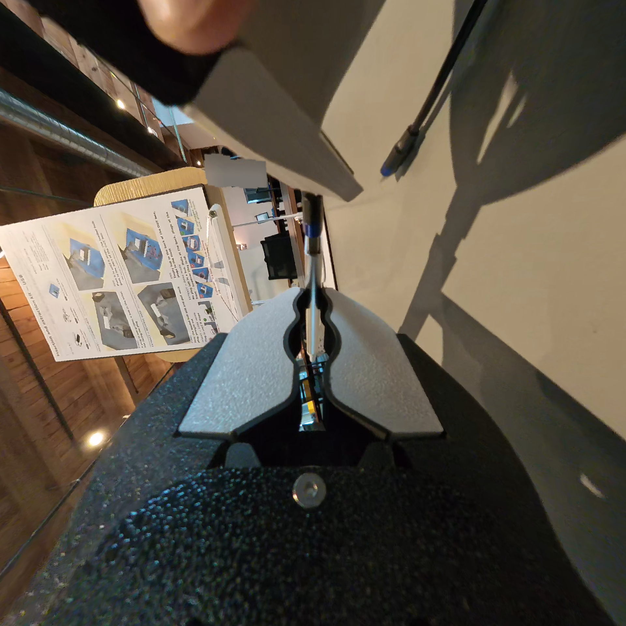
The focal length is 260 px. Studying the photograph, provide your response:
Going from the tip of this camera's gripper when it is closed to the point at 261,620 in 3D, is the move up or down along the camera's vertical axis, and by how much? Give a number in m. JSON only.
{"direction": "down", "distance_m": 0.053}

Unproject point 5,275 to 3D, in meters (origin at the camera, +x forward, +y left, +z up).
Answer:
(2.536, 2.968, 0.361)

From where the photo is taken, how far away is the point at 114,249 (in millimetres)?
476

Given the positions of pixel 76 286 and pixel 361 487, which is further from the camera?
pixel 76 286

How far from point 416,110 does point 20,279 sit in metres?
0.747

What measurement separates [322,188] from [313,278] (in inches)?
1.77

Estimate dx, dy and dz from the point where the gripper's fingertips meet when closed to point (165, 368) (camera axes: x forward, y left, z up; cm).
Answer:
(449.5, 261.0, -99.9)

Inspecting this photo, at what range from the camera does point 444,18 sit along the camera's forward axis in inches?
3.56

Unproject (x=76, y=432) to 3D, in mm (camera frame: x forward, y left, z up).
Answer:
(2948, 2652, -1345)

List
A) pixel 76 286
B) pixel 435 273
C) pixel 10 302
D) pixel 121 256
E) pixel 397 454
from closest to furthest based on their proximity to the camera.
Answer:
pixel 397 454 → pixel 435 273 → pixel 121 256 → pixel 76 286 → pixel 10 302

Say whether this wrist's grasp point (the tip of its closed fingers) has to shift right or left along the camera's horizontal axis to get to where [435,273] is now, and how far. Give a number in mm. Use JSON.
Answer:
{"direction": "right", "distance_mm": 59}

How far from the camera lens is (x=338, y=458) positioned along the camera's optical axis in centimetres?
20.4

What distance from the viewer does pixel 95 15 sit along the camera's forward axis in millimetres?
33

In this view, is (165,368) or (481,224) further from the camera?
(165,368)

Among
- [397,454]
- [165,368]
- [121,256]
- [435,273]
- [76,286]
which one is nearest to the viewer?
[397,454]

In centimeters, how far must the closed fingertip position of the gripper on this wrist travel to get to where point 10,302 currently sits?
377.2

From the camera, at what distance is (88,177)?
3.729 m

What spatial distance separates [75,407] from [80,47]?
546.6 cm

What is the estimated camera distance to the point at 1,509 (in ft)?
6.996

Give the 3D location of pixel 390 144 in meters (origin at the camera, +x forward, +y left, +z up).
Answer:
(0.144, -0.042, 0.092)

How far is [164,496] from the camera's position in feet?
0.158

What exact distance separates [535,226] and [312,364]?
13.152ft

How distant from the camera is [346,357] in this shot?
3.28 inches

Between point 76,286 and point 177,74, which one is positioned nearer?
point 177,74

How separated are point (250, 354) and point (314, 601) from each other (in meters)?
0.058

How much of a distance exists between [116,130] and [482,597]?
529.4cm

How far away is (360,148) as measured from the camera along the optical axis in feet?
0.613
